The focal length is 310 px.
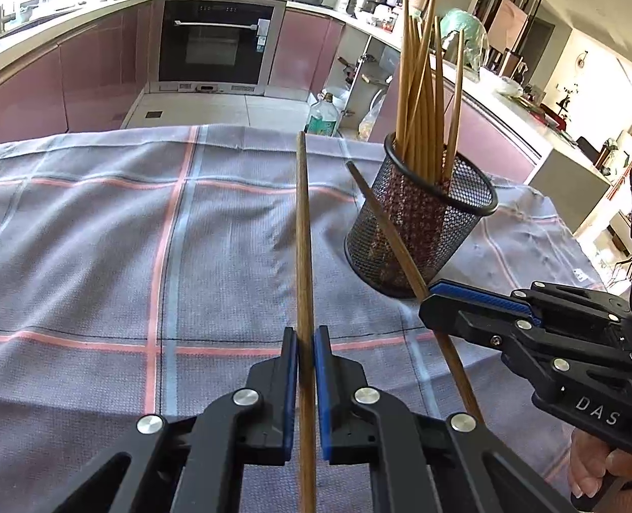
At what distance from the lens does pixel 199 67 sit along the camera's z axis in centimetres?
185.3

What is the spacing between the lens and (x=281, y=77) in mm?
2076

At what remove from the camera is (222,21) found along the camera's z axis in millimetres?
1609

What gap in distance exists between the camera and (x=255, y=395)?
7.9cm

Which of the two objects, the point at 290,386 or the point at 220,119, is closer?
the point at 290,386

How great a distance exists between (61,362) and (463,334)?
21.2 cm

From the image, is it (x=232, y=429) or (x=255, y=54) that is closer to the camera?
(x=232, y=429)

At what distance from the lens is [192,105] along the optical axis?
1837mm

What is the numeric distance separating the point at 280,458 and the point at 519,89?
1.25m

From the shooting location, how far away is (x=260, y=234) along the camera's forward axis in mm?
236

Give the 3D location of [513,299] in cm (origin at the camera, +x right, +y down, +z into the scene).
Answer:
(9.7, 2.1, 13.0)

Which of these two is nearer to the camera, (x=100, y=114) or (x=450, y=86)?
(x=450, y=86)

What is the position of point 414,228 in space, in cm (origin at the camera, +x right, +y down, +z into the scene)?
(6.2, -1.8, 19.1)

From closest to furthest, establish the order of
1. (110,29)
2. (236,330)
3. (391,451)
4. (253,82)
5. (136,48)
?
(391,451) < (236,330) < (110,29) < (136,48) < (253,82)

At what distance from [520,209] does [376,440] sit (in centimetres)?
46.8

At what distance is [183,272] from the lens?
0.638ft

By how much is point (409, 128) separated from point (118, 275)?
0.22 metres

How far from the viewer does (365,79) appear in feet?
4.97

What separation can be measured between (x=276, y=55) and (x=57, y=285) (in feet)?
7.59

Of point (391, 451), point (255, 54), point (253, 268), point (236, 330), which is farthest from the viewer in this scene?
point (255, 54)

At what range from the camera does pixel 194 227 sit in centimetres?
22.1

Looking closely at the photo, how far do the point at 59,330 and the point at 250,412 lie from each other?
151mm

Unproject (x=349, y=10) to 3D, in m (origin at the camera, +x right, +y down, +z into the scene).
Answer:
(0.241, -1.625, 1.585)
